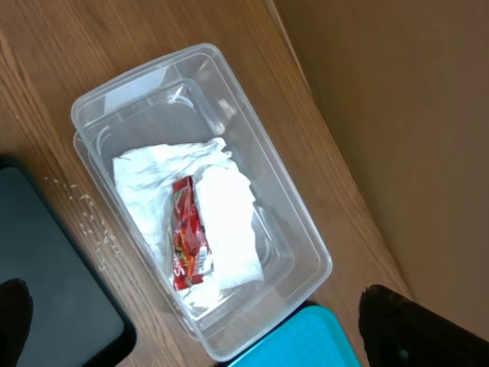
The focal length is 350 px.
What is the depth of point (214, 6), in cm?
51.6
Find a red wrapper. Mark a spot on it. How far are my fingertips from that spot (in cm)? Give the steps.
Where the fingertips would meet: pixel (194, 299), depth ≈ 9.5 cm
Red wrapper: pixel (192, 257), depth ≈ 41.1 cm
Forward = object depth − fingertip depth = 41.1 − 9.5 = 31.6 cm
Right of the fingertips ≈ -0.5 cm
Down from the fingertips ≈ 6.2 cm
Distance = √(forward² + right² + down²) = √(31.6² + (-0.5)² + 6.2²) = 32.2 cm
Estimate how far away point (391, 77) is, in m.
0.443
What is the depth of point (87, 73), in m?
0.446
